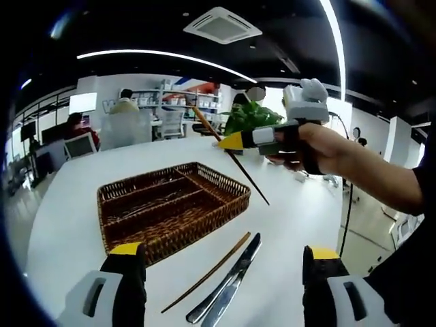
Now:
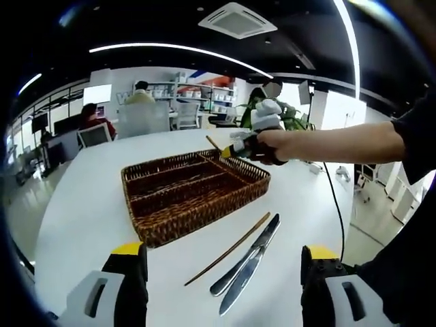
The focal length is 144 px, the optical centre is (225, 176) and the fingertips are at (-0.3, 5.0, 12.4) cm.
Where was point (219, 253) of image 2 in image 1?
[194, 281]
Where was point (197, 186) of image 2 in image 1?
[172, 206]
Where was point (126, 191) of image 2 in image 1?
[100, 214]
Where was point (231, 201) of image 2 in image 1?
[207, 223]
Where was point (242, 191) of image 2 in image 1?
[218, 212]
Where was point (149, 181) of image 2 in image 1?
[124, 201]
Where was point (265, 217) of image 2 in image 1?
[244, 238]
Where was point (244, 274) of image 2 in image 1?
[221, 302]
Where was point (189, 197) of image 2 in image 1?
[164, 219]
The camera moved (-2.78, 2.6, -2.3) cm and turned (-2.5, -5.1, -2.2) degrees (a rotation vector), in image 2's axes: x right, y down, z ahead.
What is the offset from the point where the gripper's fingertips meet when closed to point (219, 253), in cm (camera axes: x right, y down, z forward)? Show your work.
In image 1: (194, 281)
Lens distortion: too large to triangulate
Estimated depth ~ 21.0 cm
Right of the camera ~ -1.1 cm
Down from the camera ~ 12.6 cm
Offset = (right, down, depth) - fingertips = (-1.1, 12.6, 21.0) - (-0.3, 5.0, 12.4) = (-0.8, 7.6, 8.6) cm
If I closed now, would that point be between the fingertips? no
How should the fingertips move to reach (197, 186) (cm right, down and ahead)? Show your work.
In image 1: (172, 206)
Lens distortion: too large to triangulate
Estimated depth ~ 32.1 cm
Right of the camera = (x - centre x) * depth / focal length = (197 - 225) * 32.1 / 144 = -6.2 cm
Down from the camera = (y - centre y) * depth / focal length = (186 - 176) * 32.1 / 144 = 2.2 cm
Offset = (right, down, depth) - fingertips = (-6.2, 2.2, 32.1) - (-0.3, 5.0, 12.4) = (-5.9, -2.8, 19.7) cm
If I closed now, would that point be between the fingertips? no
